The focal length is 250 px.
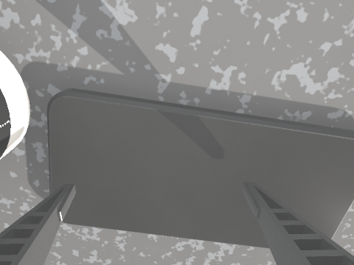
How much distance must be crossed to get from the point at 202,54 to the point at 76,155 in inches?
2.66

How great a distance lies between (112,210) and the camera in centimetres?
11.8

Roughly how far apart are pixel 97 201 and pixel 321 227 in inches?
4.33

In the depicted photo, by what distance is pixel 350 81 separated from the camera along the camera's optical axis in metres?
0.106

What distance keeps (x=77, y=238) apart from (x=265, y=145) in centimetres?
11.1

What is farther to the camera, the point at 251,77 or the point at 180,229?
the point at 180,229

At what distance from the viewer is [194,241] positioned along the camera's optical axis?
0.139 meters

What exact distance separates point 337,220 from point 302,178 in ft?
0.108

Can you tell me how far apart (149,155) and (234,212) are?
0.050 meters

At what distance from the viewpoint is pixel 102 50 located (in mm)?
96

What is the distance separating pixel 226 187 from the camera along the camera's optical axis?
0.377 feet

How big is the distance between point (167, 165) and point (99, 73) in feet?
0.159

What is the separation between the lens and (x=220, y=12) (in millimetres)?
93

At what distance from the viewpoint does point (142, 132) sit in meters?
0.102

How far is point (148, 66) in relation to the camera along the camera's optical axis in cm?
10.0

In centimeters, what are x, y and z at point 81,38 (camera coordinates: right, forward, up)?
(-3.7, 9.4, 3.6)

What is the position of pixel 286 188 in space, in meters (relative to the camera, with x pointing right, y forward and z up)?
(0.050, 0.117, -0.026)

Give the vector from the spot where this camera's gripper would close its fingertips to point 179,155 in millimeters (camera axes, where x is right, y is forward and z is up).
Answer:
(8, 4, 13)

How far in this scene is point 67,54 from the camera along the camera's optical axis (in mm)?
96

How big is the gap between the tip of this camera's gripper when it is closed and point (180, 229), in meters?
0.034

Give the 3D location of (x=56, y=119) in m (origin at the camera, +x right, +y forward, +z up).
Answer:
(-0.049, 0.098, 0.005)

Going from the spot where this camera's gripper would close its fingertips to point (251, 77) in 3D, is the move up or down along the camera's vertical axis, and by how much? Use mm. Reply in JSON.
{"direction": "up", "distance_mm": 45}
